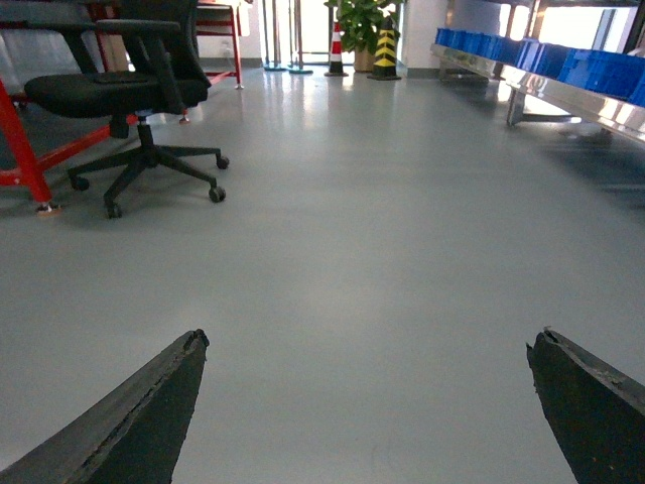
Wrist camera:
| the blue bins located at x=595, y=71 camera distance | 1593 millimeters |
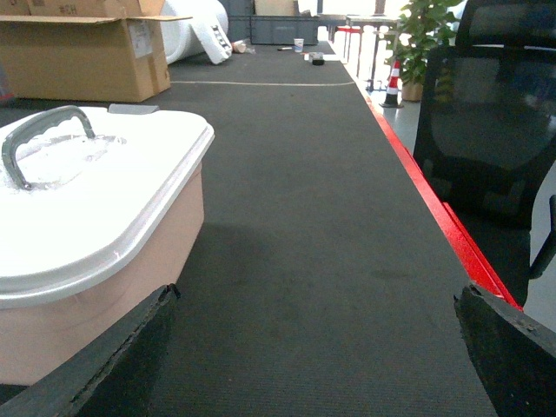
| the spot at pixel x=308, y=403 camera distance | 294 millimeters |
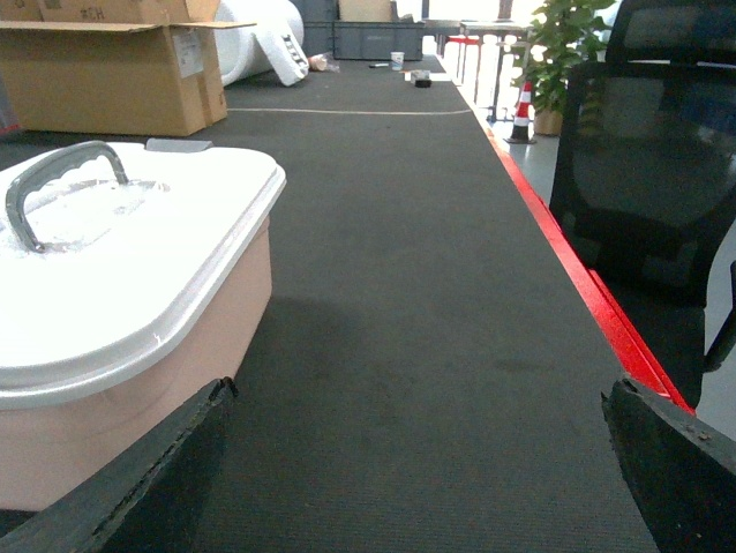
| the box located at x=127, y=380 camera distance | 217 millimeters |
